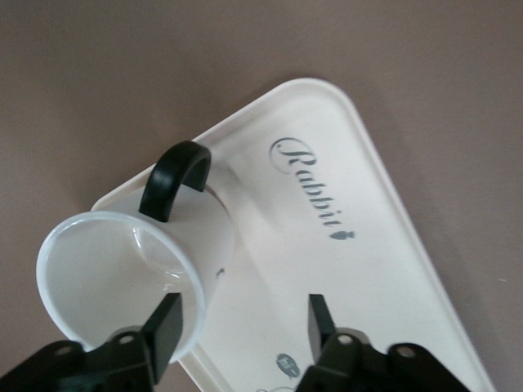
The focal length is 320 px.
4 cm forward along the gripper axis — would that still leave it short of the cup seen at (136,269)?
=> yes
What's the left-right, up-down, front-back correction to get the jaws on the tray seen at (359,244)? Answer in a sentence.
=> Relative to the gripper's fingertips, the tray seen at (359,244) is positioned 7.9 cm right, 2.4 cm up and 6.7 cm forward.
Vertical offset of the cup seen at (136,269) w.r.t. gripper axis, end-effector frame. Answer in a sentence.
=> Relative to where the jaws point in the wrist view, the cup seen at (136,269) is 0.3 cm up.
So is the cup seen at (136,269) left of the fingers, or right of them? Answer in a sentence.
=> Measured against the claw, the cup seen at (136,269) lies left.
